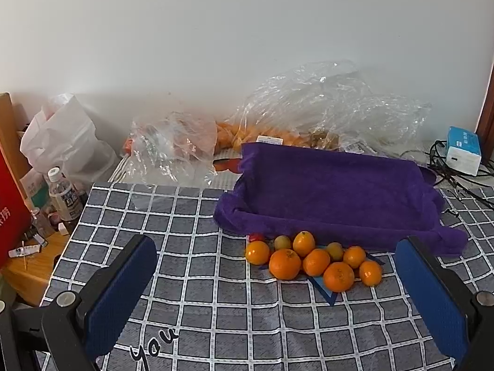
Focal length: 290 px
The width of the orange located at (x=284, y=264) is 41 mm.
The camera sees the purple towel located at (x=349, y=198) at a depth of 498 mm.
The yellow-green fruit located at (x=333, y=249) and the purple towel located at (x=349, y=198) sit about 139 mm from each other.
